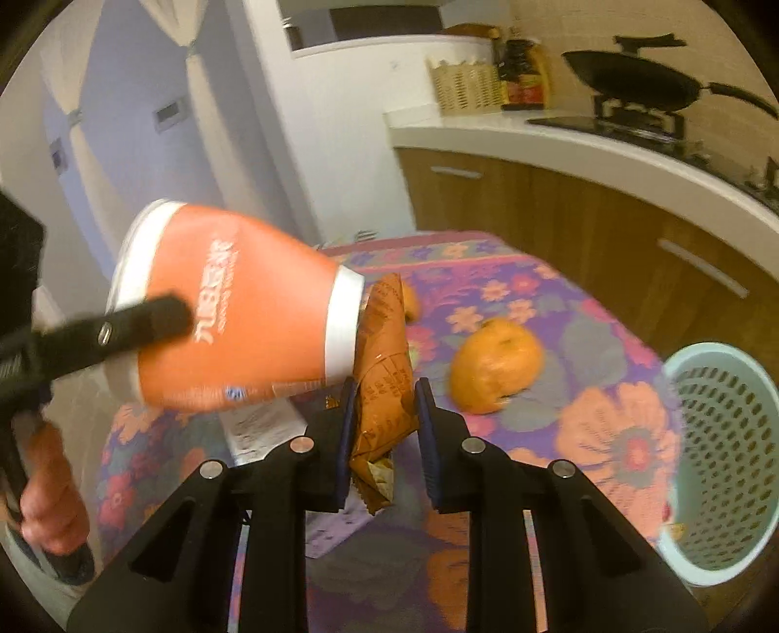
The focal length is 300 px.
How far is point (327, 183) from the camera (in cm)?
63.4
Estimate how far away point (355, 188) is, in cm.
67.5
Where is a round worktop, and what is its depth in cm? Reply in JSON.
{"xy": [575, 291], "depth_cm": 23.5}
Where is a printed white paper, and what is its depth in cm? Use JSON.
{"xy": [257, 423], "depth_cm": 17.4}
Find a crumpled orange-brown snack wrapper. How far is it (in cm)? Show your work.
Position in the image: (384, 369)
Edge pixels: (357, 392), (413, 395)
Apparent size = √((413 - 357)² + (395 - 392)²) = 56 px
Actual size ≈ 2.0 cm
Depth = focal length · actual size / apparent size = 300 · 2.0 / 56 = 10.7 cm
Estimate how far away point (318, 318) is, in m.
0.111
